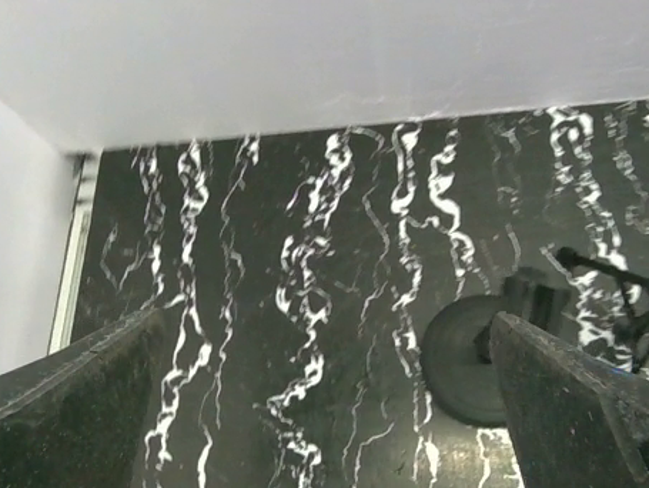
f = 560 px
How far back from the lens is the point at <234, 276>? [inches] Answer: Looks like 21.9 inches.
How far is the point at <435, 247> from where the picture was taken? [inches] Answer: I'd estimate 21.1 inches.
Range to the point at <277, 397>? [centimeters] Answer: 50.1 centimeters from the camera.
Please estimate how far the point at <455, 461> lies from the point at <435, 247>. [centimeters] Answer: roughly 19.4 centimeters
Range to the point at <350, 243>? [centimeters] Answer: Approximately 55.3 centimeters.
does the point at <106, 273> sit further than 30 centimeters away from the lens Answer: yes
